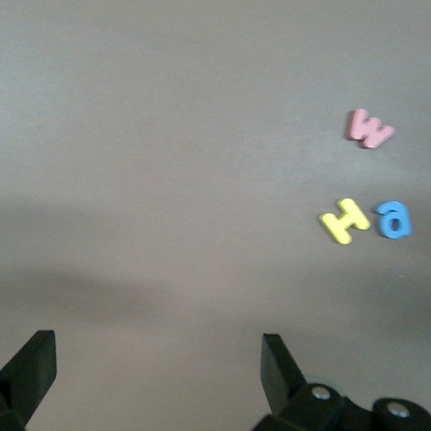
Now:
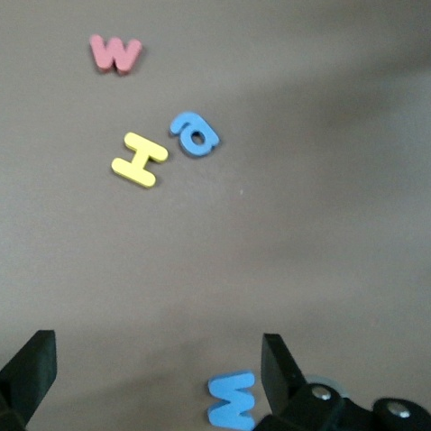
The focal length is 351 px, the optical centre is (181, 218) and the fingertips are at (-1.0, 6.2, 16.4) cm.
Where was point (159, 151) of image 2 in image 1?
[363, 222]
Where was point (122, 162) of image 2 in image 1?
[331, 217]
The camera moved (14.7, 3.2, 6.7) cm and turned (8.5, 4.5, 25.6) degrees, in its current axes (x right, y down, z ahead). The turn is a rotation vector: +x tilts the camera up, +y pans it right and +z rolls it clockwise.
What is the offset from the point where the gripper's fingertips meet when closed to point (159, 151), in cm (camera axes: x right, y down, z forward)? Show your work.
Same point in image 1: (363, 222)
Lens distortion: small
Corrected for the turn = (363, 222) rotated by (-8.5, -4.5, -25.6) degrees = (325, 201)
Shift in x = 325 - 159 = 166 px
Pixels from centre = 325 - 181 = 144 px
Depth = (focal length * move right - pixels from centre * move ahead) / shift = (351 * 14.7 - 144 * 6.7) / 166 = (5159.7 - 964.8) / 166 = 4194.9 / 166 = 25.3 cm
Right of the camera = (x - centre x) * depth / focal length = (159 - 181) * 25.3 / 351 = -1.6 cm
Down from the camera = (y - centre y) * depth / focal length = (151 - 218) * 25.3 / 351 = -4.8 cm
From the fingertips = (right, down, depth) - fingertips = (-1.6, -4.8, 25.3) - (-1.0, 6.2, 16.4) = (-0.6, -11.0, 8.9) cm
Between the fingers? no
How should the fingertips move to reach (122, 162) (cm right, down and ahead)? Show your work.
Same point in image 1: (331, 217)
Lens distortion: small
Corrected for the turn = (331, 217) rotated by (-8.5, -4.5, -25.6) degrees = (297, 210)
Shift in x = 297 - 122 = 175 px
Pixels from centre = 297 - 181 = 116 px
Depth = (focal length * move right - pixels from centre * move ahead) / shift = (351 * 14.7 - 116 * 6.7) / 175 = (5159.7 - 777.2) / 175 = 4382.5 / 175 = 25.0 cm
Right of the camera = (x - centre x) * depth / focal length = (122 - 181) * 25.0 / 351 = -4.2 cm
Down from the camera = (y - centre y) * depth / focal length = (162 - 218) * 25.0 / 351 = -4.0 cm
From the fingertips = (right, down, depth) - fingertips = (-4.2, -4.0, 25.0) - (-1.0, 6.2, 16.4) = (-3.2, -10.2, 8.6) cm
Between the fingers? no
